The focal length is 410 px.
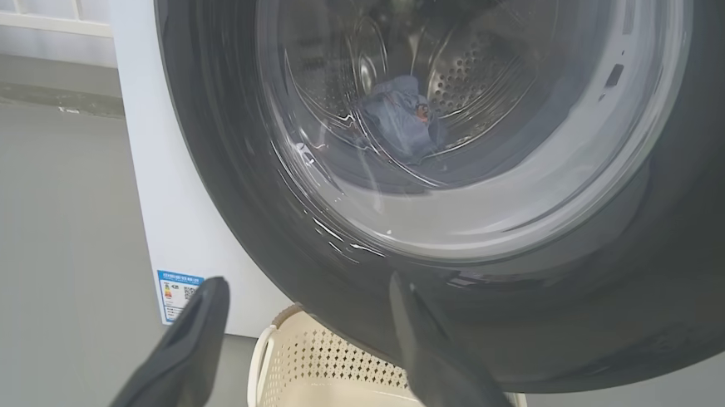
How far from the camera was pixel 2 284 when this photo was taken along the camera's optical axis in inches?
22.99

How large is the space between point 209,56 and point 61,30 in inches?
38.49

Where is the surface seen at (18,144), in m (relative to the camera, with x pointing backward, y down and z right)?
(-0.869, -0.144, -0.819)

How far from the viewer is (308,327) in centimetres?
51.5

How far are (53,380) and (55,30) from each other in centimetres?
95.8

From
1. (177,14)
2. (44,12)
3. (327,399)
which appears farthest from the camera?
(44,12)

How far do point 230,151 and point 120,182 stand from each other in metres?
0.60

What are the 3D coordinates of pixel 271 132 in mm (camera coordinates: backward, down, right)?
(-397, -70, -90)

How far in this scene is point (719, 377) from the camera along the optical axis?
0.69m

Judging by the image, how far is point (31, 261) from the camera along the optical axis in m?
0.63

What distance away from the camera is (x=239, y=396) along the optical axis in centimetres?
51.9

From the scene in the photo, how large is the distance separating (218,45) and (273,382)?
380 millimetres

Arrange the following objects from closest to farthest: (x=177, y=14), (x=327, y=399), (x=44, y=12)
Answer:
(x=177, y=14) → (x=327, y=399) → (x=44, y=12)

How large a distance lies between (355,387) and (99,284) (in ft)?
1.49

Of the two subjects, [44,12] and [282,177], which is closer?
[282,177]

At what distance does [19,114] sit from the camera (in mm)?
978

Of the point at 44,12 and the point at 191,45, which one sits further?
the point at 44,12

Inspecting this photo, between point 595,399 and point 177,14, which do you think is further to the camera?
point 595,399

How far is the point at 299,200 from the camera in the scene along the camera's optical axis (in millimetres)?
397

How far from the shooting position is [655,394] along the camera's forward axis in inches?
25.05

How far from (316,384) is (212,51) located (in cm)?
44.9

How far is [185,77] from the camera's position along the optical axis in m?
0.35

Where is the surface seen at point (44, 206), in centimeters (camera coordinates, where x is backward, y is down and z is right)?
(-74.0, 0.6, -63.9)
